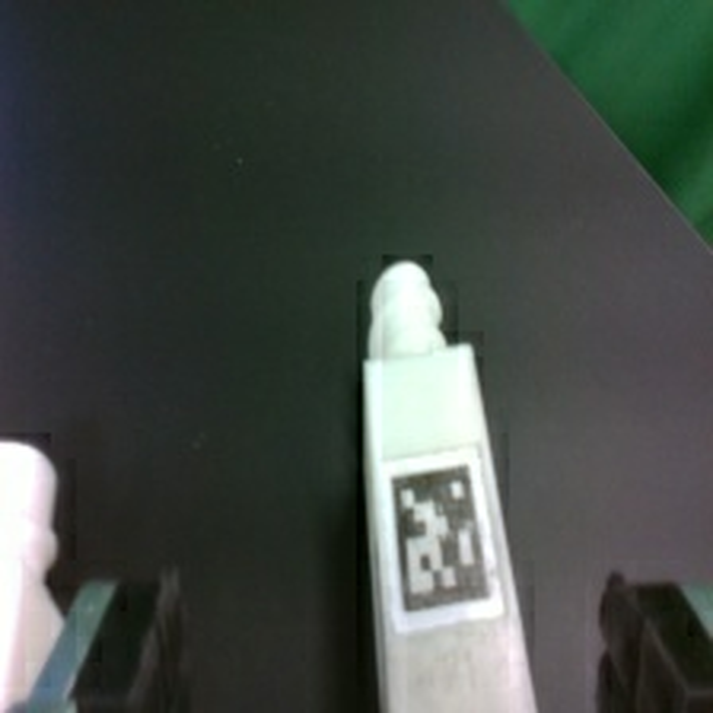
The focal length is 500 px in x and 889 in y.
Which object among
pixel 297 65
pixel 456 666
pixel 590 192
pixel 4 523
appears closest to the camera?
pixel 456 666

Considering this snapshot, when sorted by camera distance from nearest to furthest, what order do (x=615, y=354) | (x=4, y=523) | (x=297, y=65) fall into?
(x=4, y=523) → (x=615, y=354) → (x=297, y=65)

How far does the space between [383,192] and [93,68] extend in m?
0.148

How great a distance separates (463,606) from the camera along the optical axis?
109 mm

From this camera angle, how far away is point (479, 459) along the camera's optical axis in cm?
12.3

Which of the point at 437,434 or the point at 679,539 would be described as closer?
the point at 437,434

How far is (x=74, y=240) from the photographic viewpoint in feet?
0.657

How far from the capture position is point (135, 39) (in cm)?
25.1

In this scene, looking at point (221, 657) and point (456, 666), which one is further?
point (221, 657)

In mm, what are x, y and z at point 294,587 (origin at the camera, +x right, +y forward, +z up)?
(-20, 146, -39)

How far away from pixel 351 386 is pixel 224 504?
0.047 metres

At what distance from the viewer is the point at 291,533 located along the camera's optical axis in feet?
0.501

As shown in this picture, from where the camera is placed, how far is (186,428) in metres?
0.167

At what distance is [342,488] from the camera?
15.8 cm

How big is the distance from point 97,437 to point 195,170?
0.078m

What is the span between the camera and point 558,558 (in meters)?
0.149

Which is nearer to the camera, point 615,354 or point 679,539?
point 679,539

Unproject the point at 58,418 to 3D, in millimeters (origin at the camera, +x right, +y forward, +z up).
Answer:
(-101, 169, -13)

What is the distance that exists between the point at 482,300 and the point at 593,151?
0.073 meters

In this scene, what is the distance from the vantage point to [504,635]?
0.106m

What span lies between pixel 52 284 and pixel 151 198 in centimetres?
4.1

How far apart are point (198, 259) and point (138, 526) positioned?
0.065 metres

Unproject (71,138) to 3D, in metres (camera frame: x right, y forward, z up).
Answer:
(-0.128, 0.224, 0.053)
